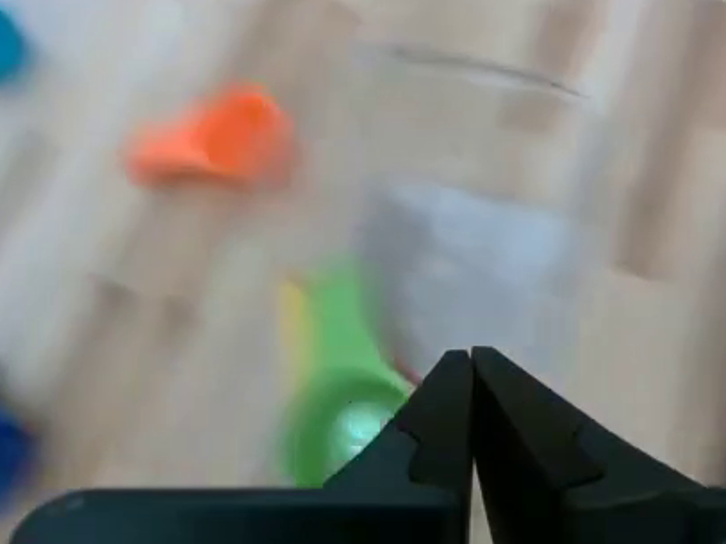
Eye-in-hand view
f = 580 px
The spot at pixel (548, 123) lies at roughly thirty-eight centimetres from the camera.
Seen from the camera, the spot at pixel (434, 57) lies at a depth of forty-two centimetres.
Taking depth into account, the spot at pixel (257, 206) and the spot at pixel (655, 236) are twenty-six centimetres apart.
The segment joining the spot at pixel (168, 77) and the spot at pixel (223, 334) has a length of twenty-two centimetres.
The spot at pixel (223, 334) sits thirty-eight centimetres from the camera.
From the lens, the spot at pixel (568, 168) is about thirty-six centimetres away.
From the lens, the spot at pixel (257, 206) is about forty-one centimetres away.
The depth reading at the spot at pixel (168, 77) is forty-seven centimetres.
